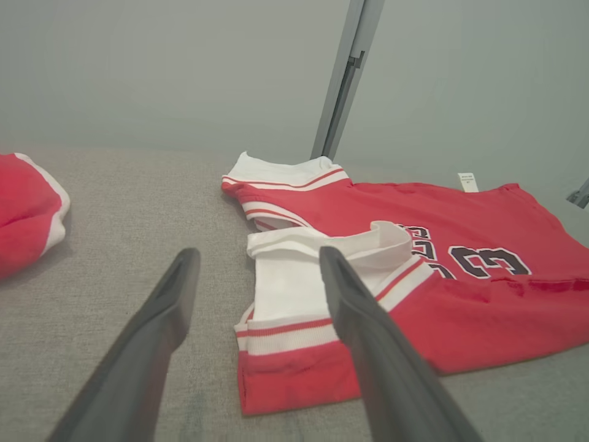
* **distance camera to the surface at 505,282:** 26.0 cm
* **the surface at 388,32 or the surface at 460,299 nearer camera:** The surface at 460,299
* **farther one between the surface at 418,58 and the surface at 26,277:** The surface at 418,58
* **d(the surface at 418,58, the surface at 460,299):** 65.4 cm
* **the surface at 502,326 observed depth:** 21.5 cm
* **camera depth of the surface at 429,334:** 19.5 cm
